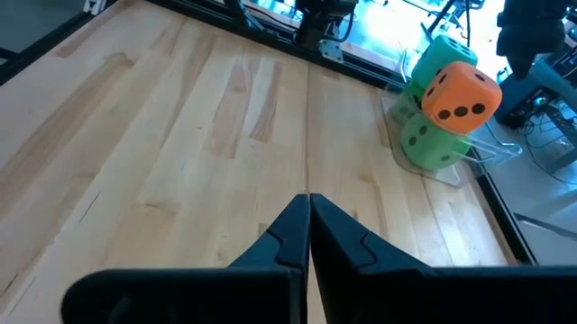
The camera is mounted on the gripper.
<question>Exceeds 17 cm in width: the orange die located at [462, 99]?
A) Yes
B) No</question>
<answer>B) No</answer>
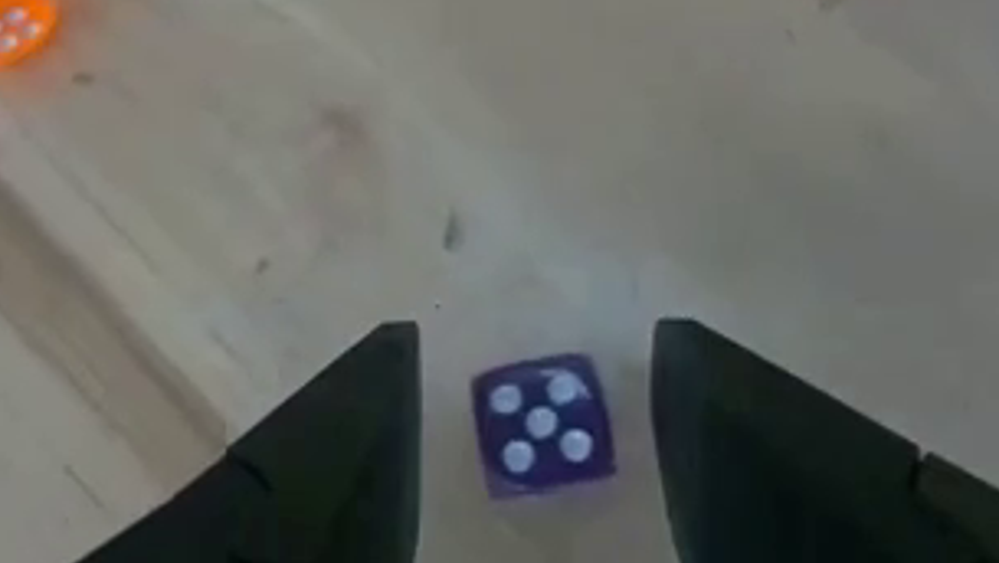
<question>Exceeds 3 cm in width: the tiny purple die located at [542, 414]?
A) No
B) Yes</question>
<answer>A) No</answer>
